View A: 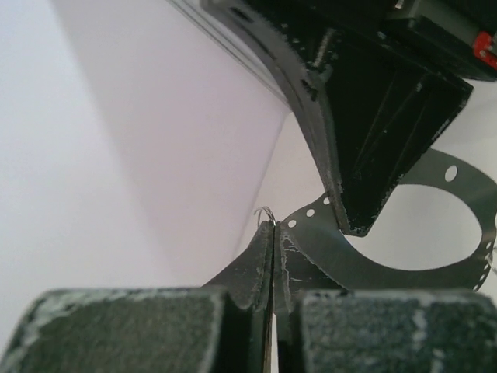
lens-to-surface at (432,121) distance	13 centimetres
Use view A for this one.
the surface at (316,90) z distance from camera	11 centimetres
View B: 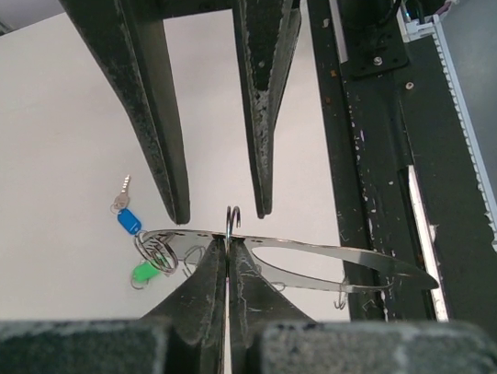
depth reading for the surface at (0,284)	59 centimetres
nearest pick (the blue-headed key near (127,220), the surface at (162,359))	The surface at (162,359)
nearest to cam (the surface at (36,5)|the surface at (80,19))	The surface at (80,19)
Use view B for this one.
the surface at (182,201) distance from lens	13 centimetres
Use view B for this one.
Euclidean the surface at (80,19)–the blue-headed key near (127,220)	48 centimetres
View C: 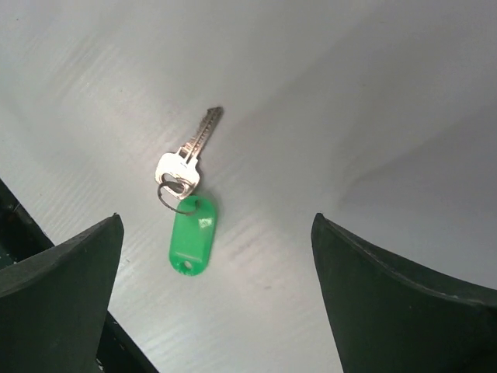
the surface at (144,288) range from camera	20 centimetres
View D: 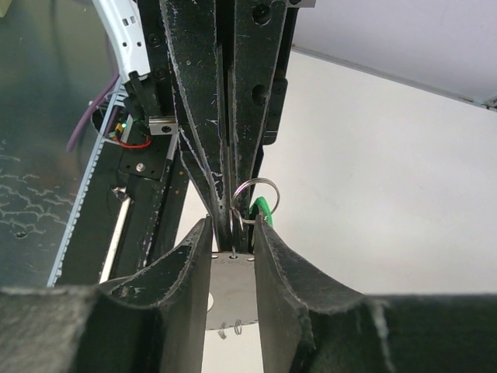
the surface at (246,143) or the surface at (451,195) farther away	The surface at (451,195)
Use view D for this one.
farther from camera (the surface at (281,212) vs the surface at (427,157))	The surface at (427,157)
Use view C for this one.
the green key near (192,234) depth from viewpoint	18 centimetres
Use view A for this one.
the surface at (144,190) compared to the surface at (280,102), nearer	The surface at (144,190)
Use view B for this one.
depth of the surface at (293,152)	52 centimetres
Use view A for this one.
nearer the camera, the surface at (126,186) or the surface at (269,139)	The surface at (126,186)
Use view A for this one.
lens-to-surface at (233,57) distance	100 centimetres
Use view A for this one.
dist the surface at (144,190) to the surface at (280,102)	54 centimetres
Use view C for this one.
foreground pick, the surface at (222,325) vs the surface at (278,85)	The surface at (278,85)
